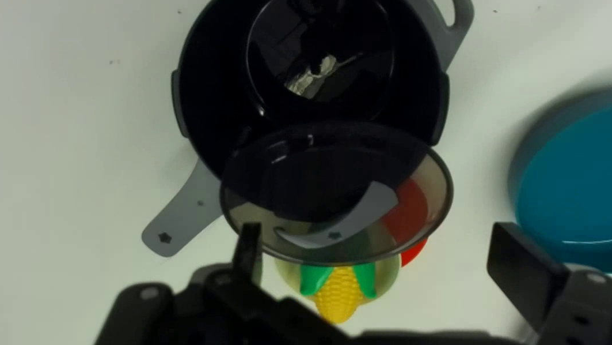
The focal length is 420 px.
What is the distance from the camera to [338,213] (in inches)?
7.77

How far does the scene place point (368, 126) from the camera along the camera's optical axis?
171mm

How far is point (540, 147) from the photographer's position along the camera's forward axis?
24.1cm

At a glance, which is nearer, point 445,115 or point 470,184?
point 445,115

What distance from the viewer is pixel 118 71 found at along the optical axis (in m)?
0.270

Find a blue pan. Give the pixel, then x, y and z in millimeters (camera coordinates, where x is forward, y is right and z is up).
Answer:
(600, 178), at (263, 177, -4)

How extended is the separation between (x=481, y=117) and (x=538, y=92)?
0.032m

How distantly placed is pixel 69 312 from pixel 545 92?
0.422 meters

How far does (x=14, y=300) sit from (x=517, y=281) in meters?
0.431

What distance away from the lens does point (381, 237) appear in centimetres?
20.4

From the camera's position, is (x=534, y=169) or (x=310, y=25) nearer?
(x=310, y=25)

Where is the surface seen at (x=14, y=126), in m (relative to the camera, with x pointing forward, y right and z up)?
(0.297, -0.209, 0.033)

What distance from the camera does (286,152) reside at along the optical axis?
0.596 feet

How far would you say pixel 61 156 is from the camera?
1.001 ft

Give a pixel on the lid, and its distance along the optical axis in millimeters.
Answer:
[333, 198], 193 millimeters

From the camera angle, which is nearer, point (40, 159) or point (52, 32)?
point (52, 32)

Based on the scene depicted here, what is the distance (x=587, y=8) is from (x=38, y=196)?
1.255ft

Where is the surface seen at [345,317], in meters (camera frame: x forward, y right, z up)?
(0.269, 0.025, -0.093)

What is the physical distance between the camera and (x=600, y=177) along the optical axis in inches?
10.32
